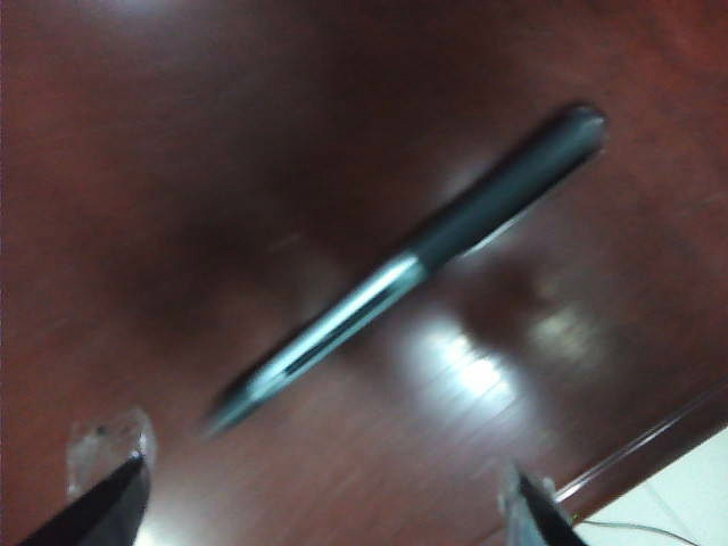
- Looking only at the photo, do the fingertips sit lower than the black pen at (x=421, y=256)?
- yes
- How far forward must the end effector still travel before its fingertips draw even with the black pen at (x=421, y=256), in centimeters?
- about 6.7 cm
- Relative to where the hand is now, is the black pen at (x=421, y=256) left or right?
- right
